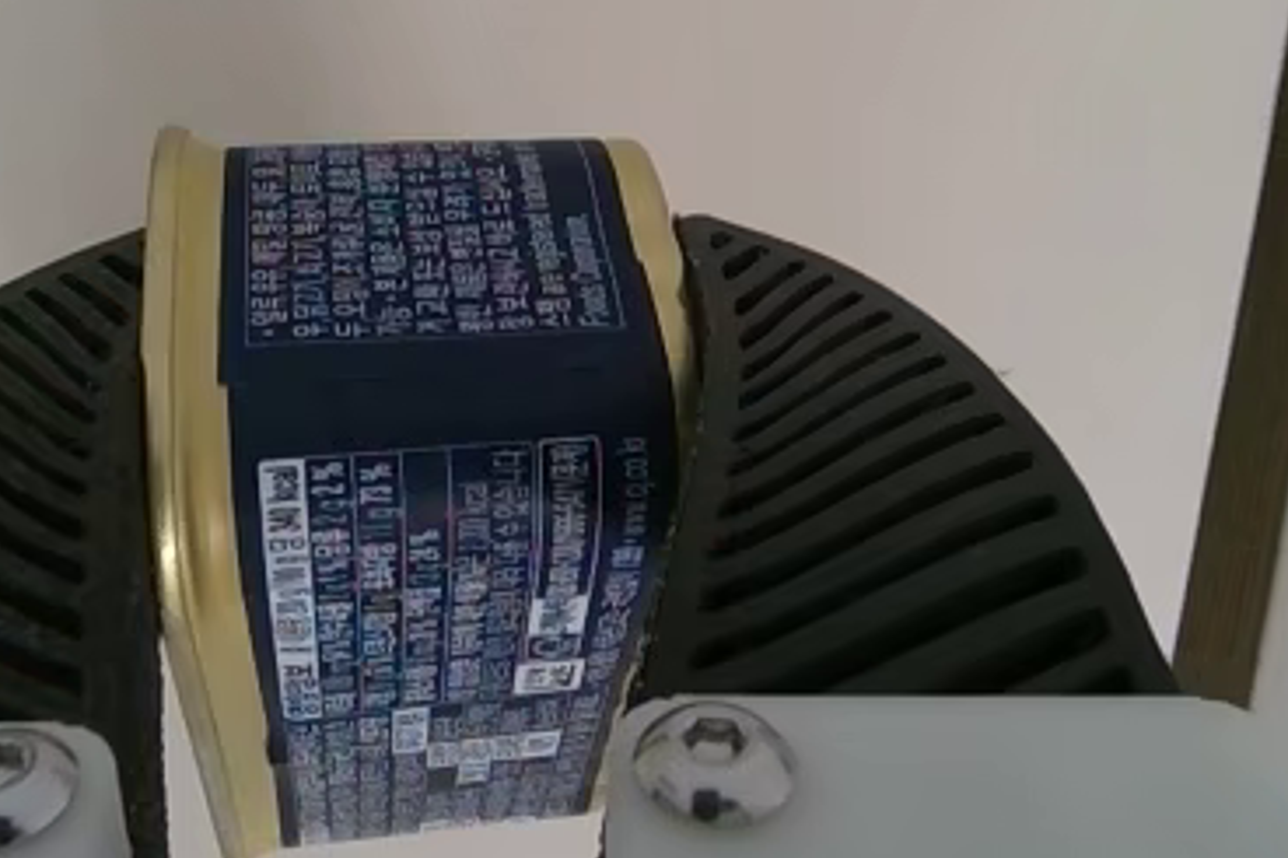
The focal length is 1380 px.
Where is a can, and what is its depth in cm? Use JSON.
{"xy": [414, 348], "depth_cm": 10.7}
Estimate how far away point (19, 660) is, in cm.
7.8
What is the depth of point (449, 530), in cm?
10.6
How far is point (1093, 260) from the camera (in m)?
0.281
